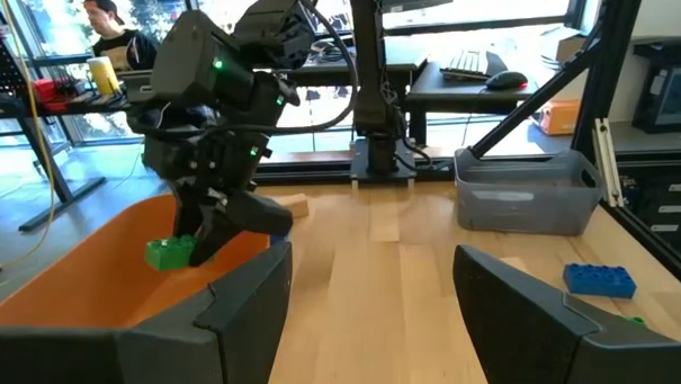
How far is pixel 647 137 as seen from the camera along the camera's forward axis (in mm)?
2824

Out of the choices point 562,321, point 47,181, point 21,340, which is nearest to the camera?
point 21,340

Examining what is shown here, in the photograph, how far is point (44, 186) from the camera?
2860mm

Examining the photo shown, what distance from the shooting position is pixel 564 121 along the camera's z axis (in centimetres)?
278.1

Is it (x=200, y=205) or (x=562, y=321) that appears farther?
(x=200, y=205)

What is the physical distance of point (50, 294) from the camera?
0.339 metres

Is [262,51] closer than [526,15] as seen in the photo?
Yes

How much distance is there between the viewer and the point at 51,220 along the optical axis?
7.690 ft

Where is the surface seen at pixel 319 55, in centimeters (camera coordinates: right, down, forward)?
(-7.0, -44.5, 119.4)

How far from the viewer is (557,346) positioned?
6.2 centimetres

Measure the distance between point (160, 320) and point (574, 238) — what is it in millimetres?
582

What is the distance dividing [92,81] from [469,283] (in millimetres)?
2510

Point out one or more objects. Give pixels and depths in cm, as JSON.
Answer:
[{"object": "person", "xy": [110, 24], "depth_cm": 246.0}]

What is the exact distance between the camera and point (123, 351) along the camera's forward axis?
37mm

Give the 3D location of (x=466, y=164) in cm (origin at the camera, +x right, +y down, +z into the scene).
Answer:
(22.1, -4.7, 63.8)

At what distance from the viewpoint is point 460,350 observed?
14.46 inches

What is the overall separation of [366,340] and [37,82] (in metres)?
2.304

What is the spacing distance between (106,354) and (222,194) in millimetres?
343
